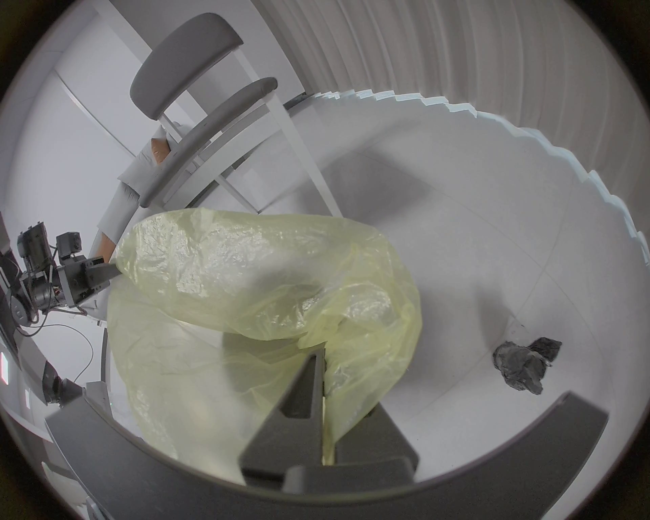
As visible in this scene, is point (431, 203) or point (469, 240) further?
point (431, 203)

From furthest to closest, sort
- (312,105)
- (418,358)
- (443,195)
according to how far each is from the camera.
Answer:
(312,105), (443,195), (418,358)

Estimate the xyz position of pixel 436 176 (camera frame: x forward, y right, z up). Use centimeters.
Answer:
(50.3, 38.2, 28.6)

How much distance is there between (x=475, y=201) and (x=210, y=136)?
2.206 feet

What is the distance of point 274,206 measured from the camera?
2.585ft

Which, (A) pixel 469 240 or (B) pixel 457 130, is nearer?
(A) pixel 469 240

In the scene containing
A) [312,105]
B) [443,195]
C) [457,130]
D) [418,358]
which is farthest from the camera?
[312,105]

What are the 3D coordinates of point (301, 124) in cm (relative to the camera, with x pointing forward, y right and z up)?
(124.9, -19.7, 114.6)

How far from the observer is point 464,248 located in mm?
378

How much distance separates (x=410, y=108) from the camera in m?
0.786

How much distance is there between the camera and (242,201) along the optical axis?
732 mm

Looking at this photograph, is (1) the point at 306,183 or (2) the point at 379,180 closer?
(2) the point at 379,180

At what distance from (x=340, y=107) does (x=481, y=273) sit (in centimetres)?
152.9

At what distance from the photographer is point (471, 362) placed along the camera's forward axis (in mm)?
270

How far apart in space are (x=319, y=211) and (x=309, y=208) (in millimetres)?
60

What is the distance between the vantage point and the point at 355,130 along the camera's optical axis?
84.5 cm

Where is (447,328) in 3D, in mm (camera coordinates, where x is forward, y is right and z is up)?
(325, 271, -150)

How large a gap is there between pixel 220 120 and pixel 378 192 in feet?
1.663

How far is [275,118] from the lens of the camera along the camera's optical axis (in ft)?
0.837

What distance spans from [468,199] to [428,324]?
0.392 meters

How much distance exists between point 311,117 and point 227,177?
0.905m

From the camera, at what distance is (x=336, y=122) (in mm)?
1003

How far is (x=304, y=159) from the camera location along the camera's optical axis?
340 mm
